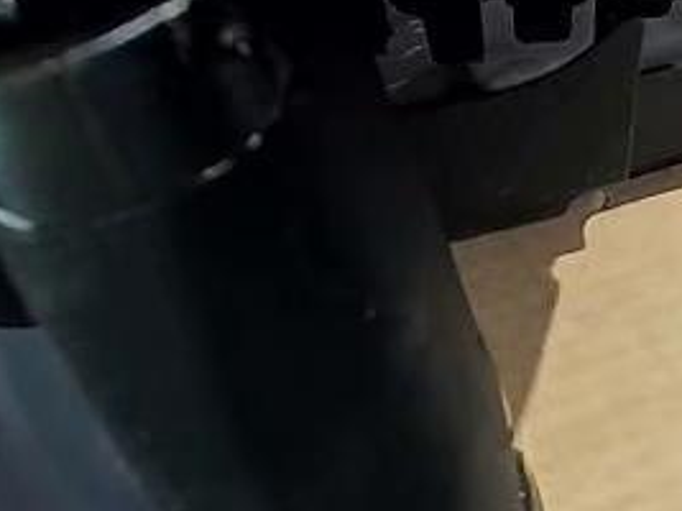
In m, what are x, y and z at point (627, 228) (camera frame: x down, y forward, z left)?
(-0.006, 0.158, -0.062)

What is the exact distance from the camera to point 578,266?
0.154m

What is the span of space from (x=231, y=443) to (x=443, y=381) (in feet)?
0.061

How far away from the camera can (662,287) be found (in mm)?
147

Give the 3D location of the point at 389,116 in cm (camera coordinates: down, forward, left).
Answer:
(-1.2, 6.8, -0.4)

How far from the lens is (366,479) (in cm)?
6.1

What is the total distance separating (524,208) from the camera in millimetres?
140

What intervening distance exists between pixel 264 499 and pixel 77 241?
0.075ft

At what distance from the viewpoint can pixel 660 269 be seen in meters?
0.150

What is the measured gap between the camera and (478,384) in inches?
2.75

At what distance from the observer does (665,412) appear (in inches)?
5.06

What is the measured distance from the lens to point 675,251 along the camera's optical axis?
15.3 centimetres

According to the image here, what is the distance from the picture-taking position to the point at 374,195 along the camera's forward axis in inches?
2.24

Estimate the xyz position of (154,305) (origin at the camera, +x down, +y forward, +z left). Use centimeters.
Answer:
(0.3, 4.9, 1.1)

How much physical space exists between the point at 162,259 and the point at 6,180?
0.034 feet
